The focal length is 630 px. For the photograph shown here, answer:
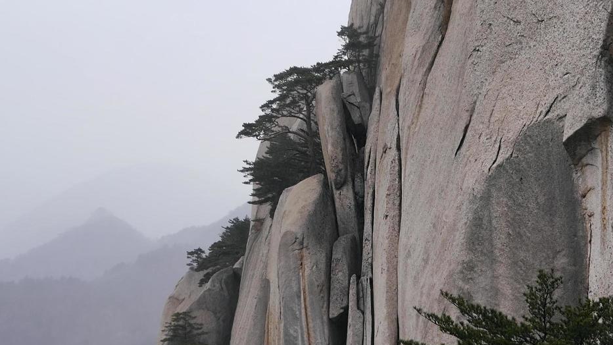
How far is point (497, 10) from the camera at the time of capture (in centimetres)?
1300

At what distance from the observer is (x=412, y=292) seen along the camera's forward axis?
14.1 m

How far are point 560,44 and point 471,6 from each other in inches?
120

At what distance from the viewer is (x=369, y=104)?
2547 cm

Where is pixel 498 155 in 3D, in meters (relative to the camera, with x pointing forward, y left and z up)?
(11.81, -3.63, 0.33)

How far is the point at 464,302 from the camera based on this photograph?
8.14 meters

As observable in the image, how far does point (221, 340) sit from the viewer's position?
89.7ft

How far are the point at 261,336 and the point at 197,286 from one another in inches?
353

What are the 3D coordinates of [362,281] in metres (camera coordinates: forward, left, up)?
(19.44, -1.76, -3.38)

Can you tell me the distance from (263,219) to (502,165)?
1766 cm

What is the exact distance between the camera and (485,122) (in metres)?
12.5

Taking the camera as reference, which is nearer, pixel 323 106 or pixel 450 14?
pixel 450 14

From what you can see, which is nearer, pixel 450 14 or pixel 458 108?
pixel 458 108

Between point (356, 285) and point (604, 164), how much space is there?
1081 cm

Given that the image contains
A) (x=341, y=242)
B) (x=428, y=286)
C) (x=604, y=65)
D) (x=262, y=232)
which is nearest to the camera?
(x=604, y=65)

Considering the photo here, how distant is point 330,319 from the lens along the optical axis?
66.3 feet

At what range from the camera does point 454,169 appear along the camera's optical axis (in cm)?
1319

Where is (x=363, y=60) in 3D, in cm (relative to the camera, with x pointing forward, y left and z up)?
(2663, -244, 479)

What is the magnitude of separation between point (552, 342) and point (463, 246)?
16.1 feet

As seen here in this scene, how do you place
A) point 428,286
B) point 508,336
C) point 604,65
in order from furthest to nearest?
1. point 428,286
2. point 604,65
3. point 508,336

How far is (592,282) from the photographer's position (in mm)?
10260

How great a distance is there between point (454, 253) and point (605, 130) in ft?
11.7
